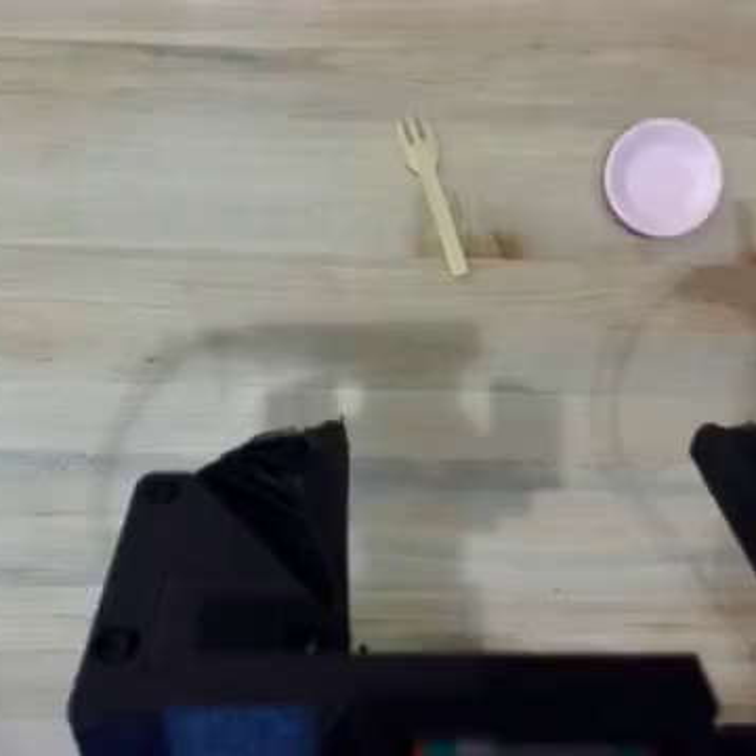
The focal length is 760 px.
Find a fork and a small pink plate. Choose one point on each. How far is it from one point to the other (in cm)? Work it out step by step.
Fork: pixel (418, 135), depth ≈ 51.5 cm
Small pink plate: pixel (664, 166), depth ≈ 51.7 cm
Gap in the image plane ≈ 16.8 cm
Depth gap = 51.7 - 51.5 = 0.2 cm
Distance = √(gap in the image plane² + depth gap²) = √(16.8² + 0.2²) = 16.8 cm
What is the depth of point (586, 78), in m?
0.520
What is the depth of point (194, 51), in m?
0.511
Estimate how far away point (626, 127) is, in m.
0.521
